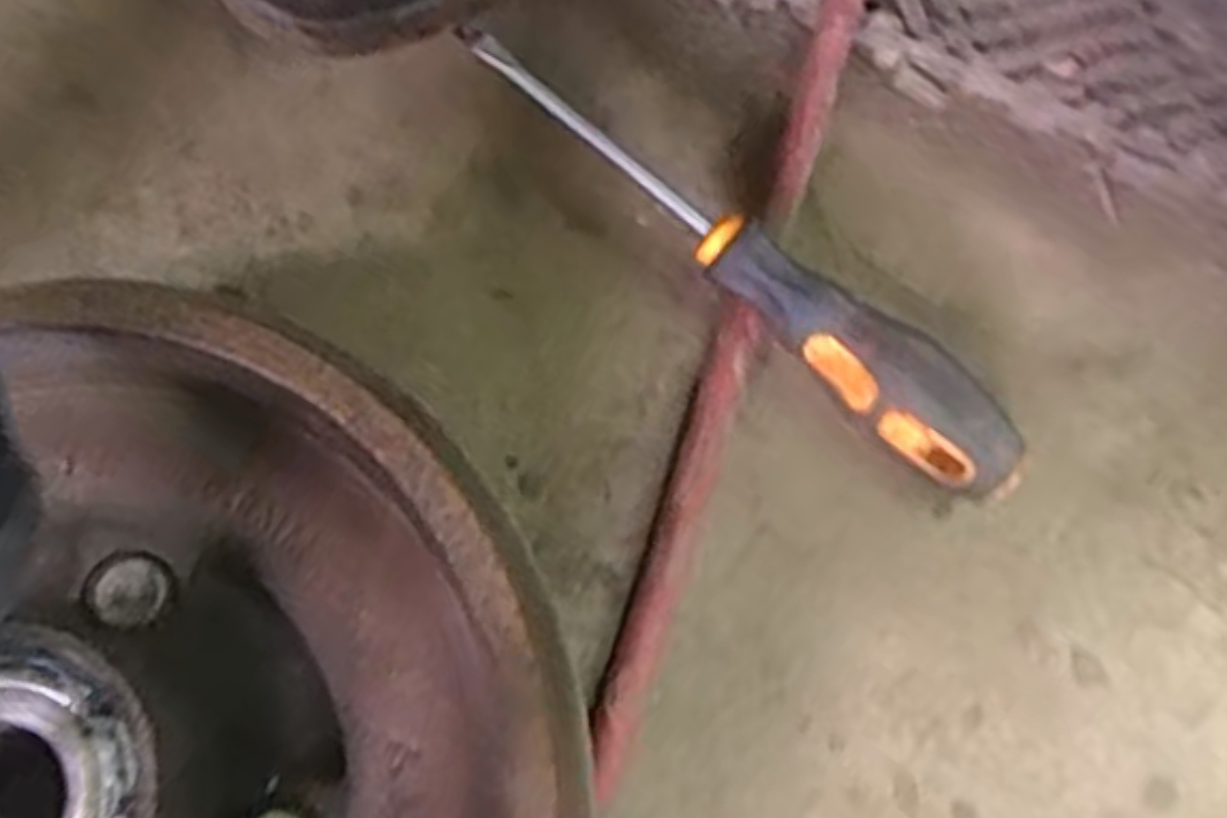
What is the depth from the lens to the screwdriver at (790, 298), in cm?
36.8
